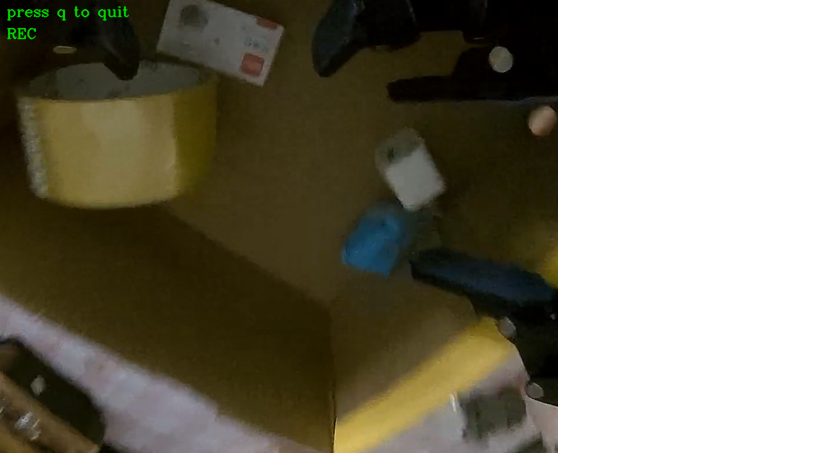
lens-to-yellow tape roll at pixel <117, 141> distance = 0.145 meters
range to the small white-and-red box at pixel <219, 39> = 0.181 meters
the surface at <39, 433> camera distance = 0.314 meters
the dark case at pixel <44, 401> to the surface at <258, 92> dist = 0.305 meters
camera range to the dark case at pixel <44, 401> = 0.312 meters
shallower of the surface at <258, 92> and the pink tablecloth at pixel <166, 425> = the surface at <258, 92>
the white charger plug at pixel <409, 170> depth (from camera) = 0.206 meters
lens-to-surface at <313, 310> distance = 0.272 meters
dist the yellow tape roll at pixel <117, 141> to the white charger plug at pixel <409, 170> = 0.135 meters
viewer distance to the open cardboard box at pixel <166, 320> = 0.188 meters
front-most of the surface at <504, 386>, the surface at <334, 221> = the surface at <334, 221>
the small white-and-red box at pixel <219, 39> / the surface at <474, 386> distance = 0.350 meters
